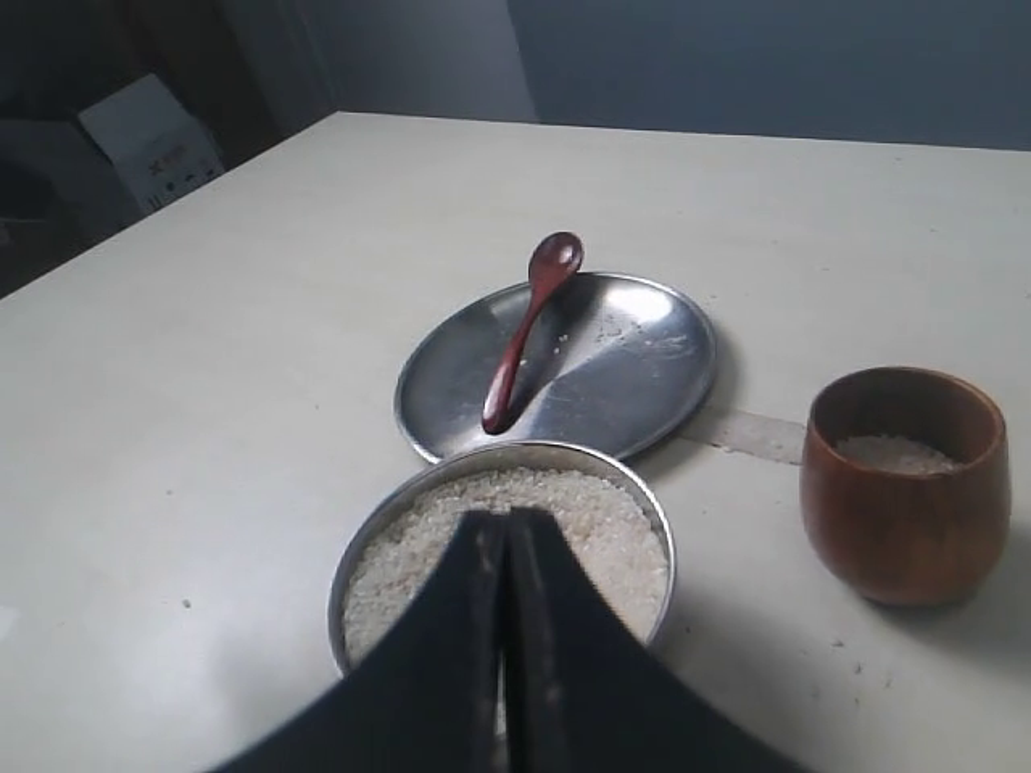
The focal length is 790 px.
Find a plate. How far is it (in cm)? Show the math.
Pixel: (617, 366)
Opposite edges: (402, 369), (716, 363)
Span in the image = sqrt((716 - 402)^2 + (369 - 363)^2) = 314 px
Physical span ≈ 20.0 cm
Distance = focal length * physical span / span in the image = 790 * 20.0 / 314 = 50.3 cm
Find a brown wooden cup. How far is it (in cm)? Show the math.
Pixel: (907, 538)
Opposite edges: (905, 367), (905, 604)
Span in the image = 604 - 367 = 237 px
Physical span ≈ 9.3 cm
Distance = focal length * physical span / span in the image = 790 * 9.3 / 237 = 31.0 cm
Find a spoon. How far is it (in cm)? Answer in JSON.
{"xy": [556, 258], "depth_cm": 56.9}
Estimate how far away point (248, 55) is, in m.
2.16
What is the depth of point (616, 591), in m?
0.30
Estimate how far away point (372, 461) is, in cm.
48.5
